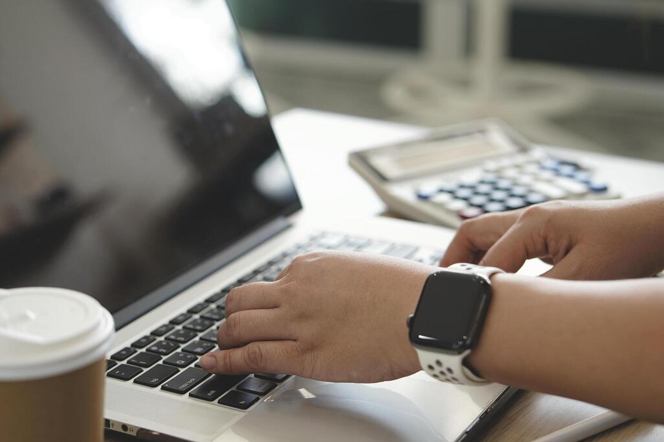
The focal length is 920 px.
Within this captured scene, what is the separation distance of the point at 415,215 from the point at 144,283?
1.08ft

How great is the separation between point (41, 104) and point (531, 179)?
53cm

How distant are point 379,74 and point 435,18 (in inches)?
14.0

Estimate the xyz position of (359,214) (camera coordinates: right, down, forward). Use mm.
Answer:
(30, -7, 997)

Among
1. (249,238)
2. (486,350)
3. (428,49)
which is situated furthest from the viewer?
(428,49)

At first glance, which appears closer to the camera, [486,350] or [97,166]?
[486,350]

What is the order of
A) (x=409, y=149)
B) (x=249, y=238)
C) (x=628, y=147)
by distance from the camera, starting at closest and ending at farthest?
(x=249, y=238) → (x=409, y=149) → (x=628, y=147)

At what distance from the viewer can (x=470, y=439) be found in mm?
564

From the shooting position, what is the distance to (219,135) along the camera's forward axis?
2.84 feet

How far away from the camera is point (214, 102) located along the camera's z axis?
0.87 metres

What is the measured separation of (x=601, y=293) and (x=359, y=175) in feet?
1.77

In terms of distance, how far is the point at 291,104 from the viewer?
12.4 feet

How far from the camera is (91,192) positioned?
2.38ft

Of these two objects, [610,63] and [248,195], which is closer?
[248,195]

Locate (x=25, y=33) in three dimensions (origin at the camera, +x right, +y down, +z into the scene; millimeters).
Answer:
(-235, -144, 706)

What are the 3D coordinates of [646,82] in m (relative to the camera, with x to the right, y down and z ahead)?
(1.18, -0.52, 3.51)

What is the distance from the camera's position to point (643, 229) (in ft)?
2.35

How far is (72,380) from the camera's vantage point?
45cm

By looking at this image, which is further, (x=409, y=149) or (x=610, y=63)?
(x=610, y=63)

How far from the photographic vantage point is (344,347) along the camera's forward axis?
593 mm

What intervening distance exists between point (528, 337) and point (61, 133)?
392mm

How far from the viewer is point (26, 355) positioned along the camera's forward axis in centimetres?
43

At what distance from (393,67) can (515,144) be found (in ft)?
9.86
